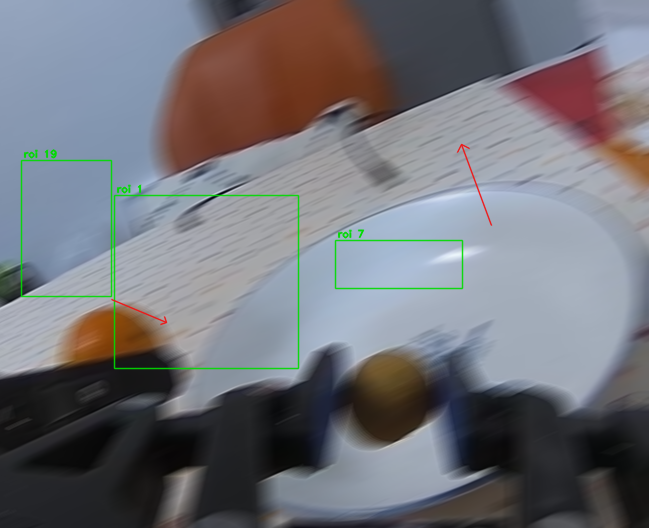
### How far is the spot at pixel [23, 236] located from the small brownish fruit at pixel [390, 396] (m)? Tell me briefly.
Best guess: 2.087 m.

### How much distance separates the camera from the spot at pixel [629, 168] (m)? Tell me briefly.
I'd estimate 0.332 m.

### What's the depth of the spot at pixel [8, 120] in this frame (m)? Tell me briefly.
1.716 m or so.

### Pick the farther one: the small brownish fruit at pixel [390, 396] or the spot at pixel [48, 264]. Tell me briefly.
The spot at pixel [48, 264] is deeper.

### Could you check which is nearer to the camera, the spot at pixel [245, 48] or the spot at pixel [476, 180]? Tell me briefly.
Going with the spot at pixel [476, 180].

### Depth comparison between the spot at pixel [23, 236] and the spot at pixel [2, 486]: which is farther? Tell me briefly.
The spot at pixel [23, 236] is further.

